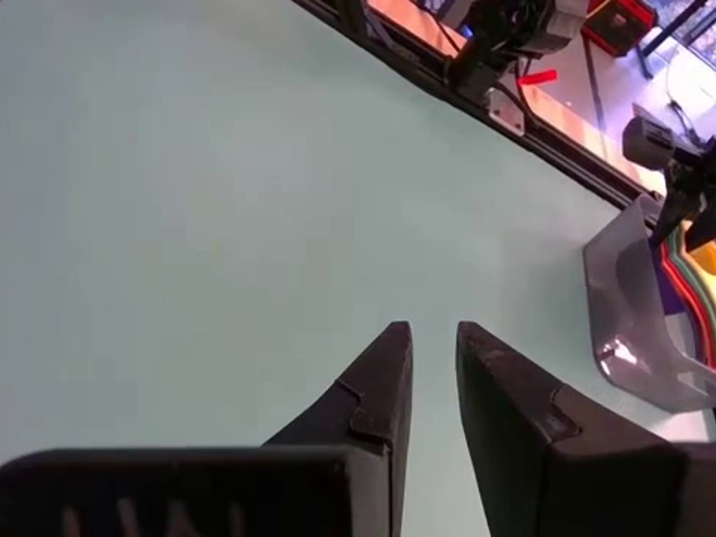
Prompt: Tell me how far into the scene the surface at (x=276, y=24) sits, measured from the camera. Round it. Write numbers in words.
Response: forty-seven centimetres

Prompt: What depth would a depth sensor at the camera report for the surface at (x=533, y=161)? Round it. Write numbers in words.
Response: fifty-six centimetres

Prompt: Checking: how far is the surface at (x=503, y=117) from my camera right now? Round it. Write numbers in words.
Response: fifty-five centimetres

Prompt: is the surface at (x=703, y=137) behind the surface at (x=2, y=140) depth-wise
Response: yes

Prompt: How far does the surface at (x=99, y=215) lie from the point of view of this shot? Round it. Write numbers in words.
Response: thirty centimetres

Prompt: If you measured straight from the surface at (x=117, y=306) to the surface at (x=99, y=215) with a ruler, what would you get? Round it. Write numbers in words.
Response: six centimetres

